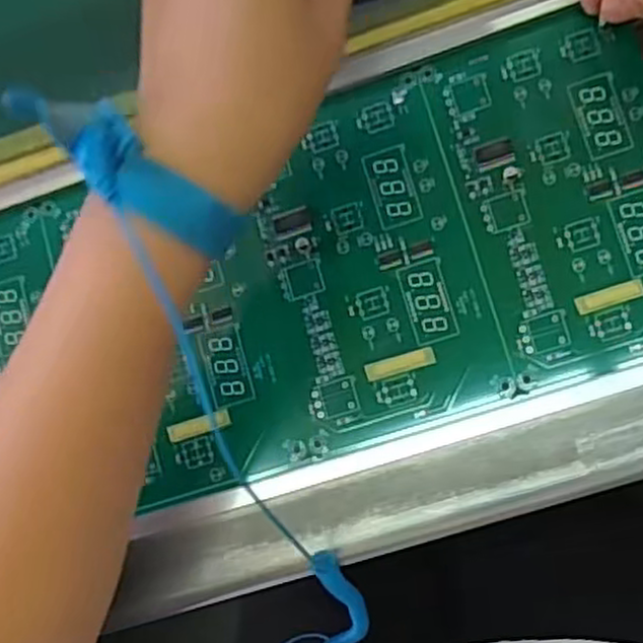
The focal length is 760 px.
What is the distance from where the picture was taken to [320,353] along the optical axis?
36.6 centimetres

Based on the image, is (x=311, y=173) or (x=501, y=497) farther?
(x=311, y=173)

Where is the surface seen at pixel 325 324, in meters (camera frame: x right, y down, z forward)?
(0.002, 0.003, 0.370)

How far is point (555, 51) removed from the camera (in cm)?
38.6

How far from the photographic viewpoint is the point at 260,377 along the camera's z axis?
370mm

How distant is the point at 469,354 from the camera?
35.3 centimetres

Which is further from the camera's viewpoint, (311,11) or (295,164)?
(295,164)

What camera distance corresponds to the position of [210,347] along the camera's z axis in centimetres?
37.8

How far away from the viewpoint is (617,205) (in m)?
0.358

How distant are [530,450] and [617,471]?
0.038 m

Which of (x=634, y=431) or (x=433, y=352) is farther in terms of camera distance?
(x=433, y=352)

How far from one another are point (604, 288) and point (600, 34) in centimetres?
12.6

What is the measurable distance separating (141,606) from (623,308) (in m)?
0.259

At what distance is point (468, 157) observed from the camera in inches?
14.87

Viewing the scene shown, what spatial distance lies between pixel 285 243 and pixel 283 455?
0.105m

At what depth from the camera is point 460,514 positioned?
327 millimetres

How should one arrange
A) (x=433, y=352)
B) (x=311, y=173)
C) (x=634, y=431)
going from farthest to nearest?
(x=311, y=173)
(x=433, y=352)
(x=634, y=431)

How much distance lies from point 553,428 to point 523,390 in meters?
0.025

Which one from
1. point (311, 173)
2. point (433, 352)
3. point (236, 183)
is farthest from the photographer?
point (311, 173)

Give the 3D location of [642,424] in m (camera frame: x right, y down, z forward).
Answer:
(0.140, 0.045, 0.318)

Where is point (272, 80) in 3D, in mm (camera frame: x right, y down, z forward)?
(-16, -79, 271)

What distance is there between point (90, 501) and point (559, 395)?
0.208 meters

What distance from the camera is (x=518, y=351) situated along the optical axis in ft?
1.144
